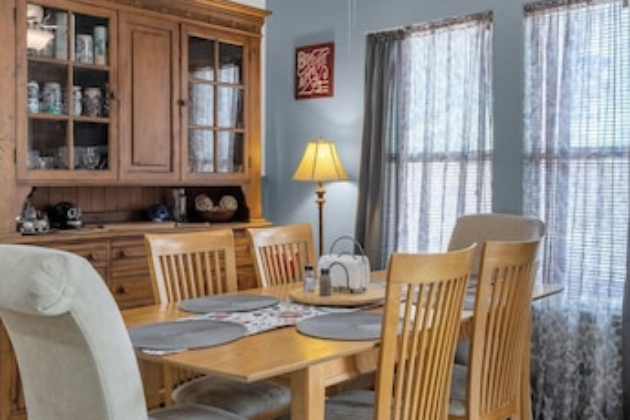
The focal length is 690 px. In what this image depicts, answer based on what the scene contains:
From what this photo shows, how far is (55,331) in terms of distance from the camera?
1.66 metres

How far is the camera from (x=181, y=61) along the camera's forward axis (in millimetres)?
3904

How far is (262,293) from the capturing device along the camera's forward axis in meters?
2.76

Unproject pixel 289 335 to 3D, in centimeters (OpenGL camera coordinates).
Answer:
(-7, -37, -207)

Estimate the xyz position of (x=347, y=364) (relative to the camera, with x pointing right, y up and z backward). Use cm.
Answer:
(10, -43, -196)

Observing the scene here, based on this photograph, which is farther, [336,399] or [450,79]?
[450,79]

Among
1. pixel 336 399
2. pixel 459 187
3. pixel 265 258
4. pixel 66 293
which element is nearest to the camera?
pixel 66 293

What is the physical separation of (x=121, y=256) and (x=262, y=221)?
1.00 metres

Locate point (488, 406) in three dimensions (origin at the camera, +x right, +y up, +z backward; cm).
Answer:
(61, -68, -238)

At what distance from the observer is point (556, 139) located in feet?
10.7

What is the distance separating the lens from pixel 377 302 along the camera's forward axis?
2.52 metres

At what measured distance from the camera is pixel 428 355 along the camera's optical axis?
2051mm

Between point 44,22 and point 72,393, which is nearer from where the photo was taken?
point 72,393

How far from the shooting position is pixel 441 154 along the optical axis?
3.76 m

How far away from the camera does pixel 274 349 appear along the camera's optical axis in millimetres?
1897

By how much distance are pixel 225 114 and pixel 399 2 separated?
1218mm

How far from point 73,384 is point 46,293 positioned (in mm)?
296

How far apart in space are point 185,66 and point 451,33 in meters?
1.50

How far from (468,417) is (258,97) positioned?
261 centimetres

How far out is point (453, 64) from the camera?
3.68m

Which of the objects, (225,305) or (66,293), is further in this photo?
(225,305)

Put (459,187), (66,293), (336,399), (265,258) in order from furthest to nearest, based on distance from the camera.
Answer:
(459,187) > (265,258) > (336,399) > (66,293)

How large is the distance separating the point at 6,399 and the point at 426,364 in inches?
79.7
